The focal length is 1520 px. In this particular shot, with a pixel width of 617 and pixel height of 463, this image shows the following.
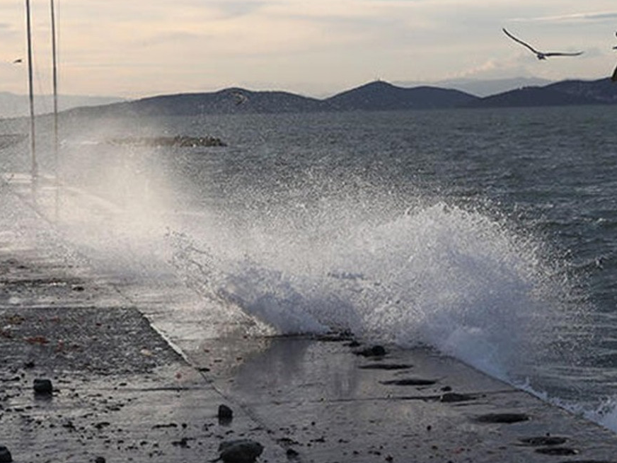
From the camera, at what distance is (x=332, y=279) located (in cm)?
1700

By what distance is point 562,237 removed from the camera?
3597 centimetres

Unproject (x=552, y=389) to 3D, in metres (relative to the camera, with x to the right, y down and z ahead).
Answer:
(2.56, 1.66, 15.90)

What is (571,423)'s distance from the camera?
10.8m

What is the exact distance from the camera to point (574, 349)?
18852 mm

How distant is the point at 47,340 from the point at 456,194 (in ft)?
140

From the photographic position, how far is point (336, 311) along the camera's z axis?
16137 millimetres

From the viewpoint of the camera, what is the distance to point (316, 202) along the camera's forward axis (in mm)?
54065

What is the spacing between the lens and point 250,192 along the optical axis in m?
60.8

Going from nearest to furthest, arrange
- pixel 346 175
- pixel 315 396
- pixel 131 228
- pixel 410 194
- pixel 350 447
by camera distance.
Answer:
pixel 350 447
pixel 315 396
pixel 131 228
pixel 410 194
pixel 346 175

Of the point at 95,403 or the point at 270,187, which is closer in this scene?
the point at 95,403

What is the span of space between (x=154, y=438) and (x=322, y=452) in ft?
3.91

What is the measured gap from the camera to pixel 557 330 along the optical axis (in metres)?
20.1

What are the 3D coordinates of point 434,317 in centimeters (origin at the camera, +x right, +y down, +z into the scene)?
(129, 88, 1545)

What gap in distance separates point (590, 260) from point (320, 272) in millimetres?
13609

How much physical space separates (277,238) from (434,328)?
514 inches

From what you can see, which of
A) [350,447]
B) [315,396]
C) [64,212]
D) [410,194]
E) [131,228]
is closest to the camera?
[350,447]

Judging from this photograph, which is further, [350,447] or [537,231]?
[537,231]

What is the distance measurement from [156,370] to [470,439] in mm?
3711

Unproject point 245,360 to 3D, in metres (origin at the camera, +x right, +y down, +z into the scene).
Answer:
(-0.56, 1.16, 13.64)

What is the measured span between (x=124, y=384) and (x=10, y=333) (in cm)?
314

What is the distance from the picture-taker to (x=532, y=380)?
16.2 metres

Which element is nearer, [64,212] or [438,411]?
[438,411]
